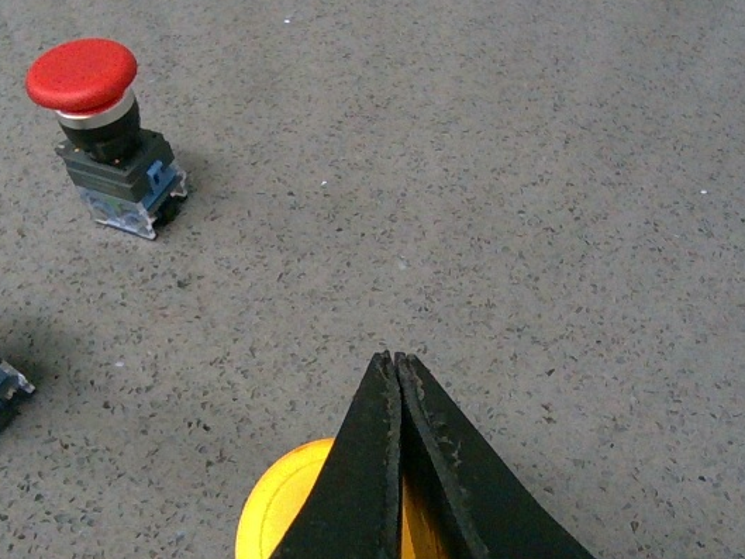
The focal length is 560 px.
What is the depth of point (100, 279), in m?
0.232
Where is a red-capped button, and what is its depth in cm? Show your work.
Position in the image: (85, 75)
Edge pixels: (27, 76), (134, 76)
Apparent span = 134 - 27 = 107 px
Physical span ≈ 3.7 cm
Distance from the camera = focal length * physical span / apparent span = 560 * 3.7 / 107 = 19.4 cm
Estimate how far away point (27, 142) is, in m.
0.287
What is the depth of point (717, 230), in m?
0.240
